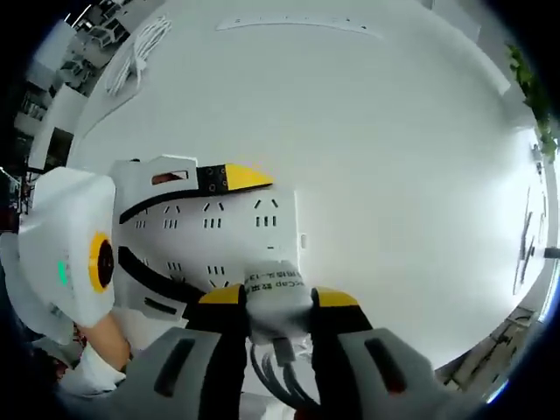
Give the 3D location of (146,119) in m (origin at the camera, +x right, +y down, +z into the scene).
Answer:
(-0.186, -0.125, 0.187)

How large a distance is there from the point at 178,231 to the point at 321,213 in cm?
12.6

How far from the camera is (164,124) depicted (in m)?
0.183

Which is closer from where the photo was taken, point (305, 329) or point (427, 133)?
point (305, 329)

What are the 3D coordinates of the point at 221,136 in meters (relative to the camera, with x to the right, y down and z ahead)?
(-0.059, -0.074, 0.174)

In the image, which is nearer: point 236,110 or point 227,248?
point 227,248

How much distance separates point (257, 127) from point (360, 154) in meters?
0.106

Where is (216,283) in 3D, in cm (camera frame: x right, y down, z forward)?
(-5.2, 6.1, 13.8)

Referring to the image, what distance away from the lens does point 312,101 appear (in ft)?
0.555

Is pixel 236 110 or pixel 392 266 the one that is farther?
pixel 236 110

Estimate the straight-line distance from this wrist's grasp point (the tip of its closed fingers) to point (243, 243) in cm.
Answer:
4.9

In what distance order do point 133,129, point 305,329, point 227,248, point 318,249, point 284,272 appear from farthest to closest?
point 133,129 > point 318,249 > point 227,248 > point 284,272 > point 305,329

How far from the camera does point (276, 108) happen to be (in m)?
0.172

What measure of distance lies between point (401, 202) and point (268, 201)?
13.1cm

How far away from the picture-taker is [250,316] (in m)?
0.081

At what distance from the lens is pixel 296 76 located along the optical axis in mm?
173

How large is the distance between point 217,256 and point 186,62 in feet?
0.927

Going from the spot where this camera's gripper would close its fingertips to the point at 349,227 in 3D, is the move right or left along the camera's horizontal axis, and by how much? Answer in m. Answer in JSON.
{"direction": "right", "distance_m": 0.053}

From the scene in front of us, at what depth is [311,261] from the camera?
0.161 meters

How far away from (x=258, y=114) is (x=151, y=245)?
0.168m

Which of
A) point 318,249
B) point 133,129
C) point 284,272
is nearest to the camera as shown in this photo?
point 284,272

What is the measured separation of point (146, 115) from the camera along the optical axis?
18.8 cm

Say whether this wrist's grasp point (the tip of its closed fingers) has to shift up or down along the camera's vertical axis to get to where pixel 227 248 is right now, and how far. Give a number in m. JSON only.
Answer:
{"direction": "up", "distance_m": 0.024}

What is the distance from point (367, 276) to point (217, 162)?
0.184m

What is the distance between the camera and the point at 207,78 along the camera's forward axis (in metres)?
0.182

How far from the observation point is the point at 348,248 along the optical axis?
158mm

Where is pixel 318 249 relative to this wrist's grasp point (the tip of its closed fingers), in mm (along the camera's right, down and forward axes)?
(24, -18, 33)
